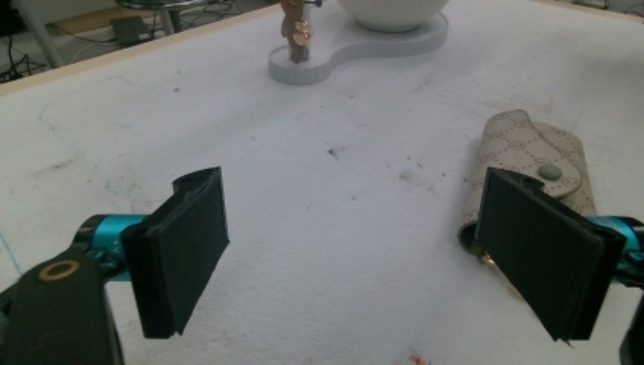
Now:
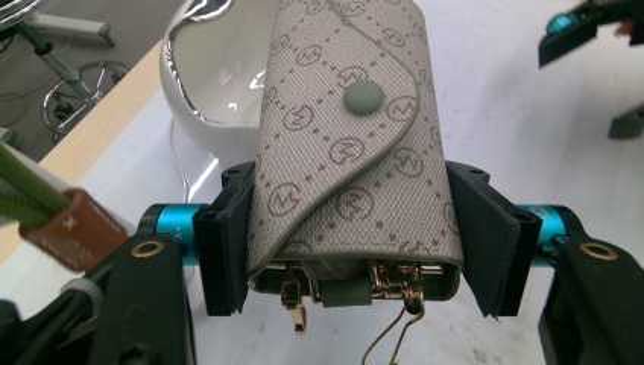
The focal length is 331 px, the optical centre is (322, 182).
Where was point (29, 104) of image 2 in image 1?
hidden
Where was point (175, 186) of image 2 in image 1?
hidden
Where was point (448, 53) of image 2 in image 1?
[521, 27]
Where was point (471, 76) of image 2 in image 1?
[538, 38]
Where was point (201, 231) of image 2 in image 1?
on the gripper
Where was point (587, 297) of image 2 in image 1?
on the gripper
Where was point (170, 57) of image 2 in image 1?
out of view
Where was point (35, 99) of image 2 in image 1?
hidden
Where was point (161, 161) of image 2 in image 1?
hidden
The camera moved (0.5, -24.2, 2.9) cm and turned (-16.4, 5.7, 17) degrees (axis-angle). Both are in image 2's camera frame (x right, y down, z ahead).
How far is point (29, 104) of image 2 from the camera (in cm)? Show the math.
Match in image 1: hidden, so can't triangulate
Depth ≈ 123.5 cm
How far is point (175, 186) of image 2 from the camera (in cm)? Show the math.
Match in image 1: hidden, so can't triangulate
Depth ≈ 27.4 cm
